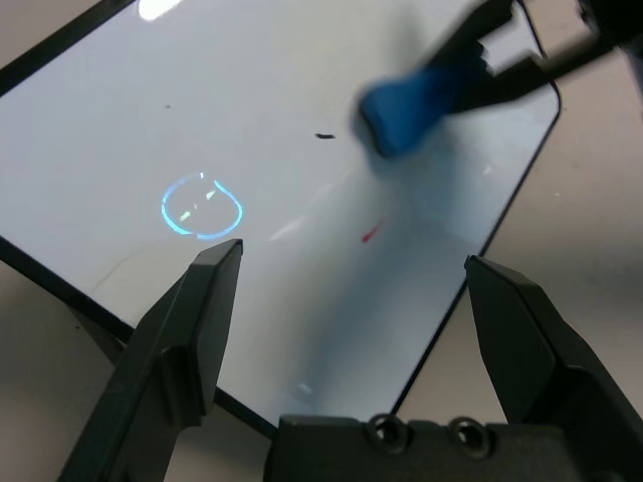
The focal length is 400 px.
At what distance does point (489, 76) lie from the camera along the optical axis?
7.39 inches

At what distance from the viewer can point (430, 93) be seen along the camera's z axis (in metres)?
0.197

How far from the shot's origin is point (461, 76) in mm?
193

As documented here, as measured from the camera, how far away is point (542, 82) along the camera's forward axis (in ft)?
0.572

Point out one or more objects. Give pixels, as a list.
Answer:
- eraser (403, 111)

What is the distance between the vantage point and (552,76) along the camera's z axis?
175 millimetres

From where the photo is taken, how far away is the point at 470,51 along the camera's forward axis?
0.617 feet
